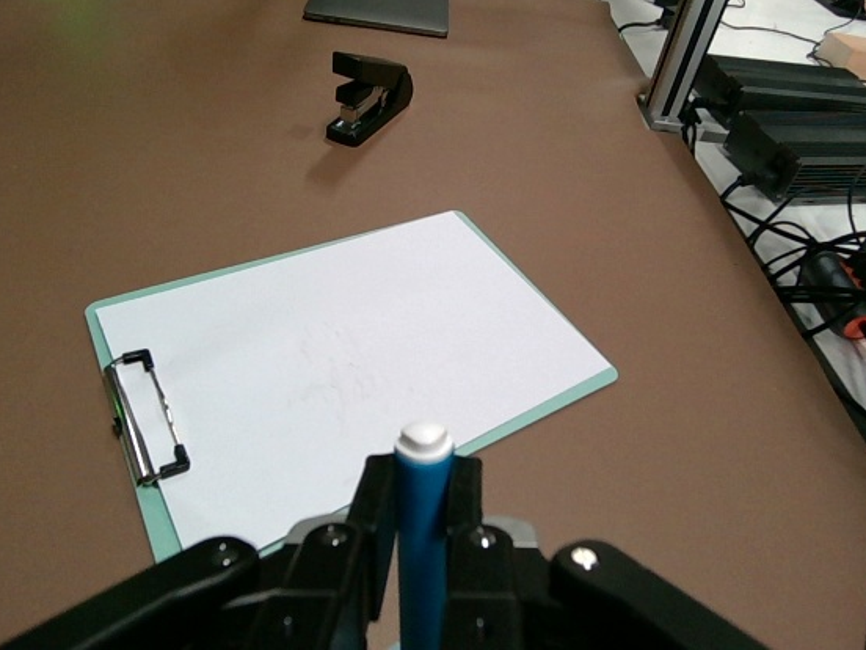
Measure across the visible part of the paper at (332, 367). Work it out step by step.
True size ≈ 27.7 cm
Edges: (178, 426), (536, 291)
Apparent size = √((536 − 178)² + (426 − 291)²) = 383 px
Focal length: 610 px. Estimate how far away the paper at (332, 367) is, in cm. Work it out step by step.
Depth = focal length × true size ÷ apparent size = 610 × 27.7 ÷ 383 = 44.1 cm
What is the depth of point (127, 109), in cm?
61.8
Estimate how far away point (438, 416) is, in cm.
38.9
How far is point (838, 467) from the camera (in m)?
0.41
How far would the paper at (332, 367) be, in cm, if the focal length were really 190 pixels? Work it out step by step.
Depth = focal length × true size ÷ apparent size = 190 × 27.7 ÷ 383 = 13.7 cm
